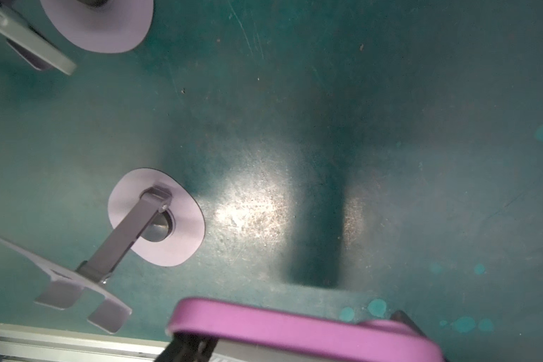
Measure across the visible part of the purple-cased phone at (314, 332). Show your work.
Real size ~ 6.7 cm
Edge pixels: (175, 307), (442, 355)
Apparent size = sqrt((442 - 175)**2 + (355 - 307)**2) = 271 px
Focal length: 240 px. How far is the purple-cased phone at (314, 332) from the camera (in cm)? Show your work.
Depth = focal length * real size / apparent size = 240 * 6.7 / 271 = 5.9 cm
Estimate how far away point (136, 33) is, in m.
0.159
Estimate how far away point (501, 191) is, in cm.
16.8
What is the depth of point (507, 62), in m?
0.144
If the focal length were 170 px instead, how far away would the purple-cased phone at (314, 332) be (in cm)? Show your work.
Depth = focal length * real size / apparent size = 170 * 6.7 / 271 = 4.2 cm
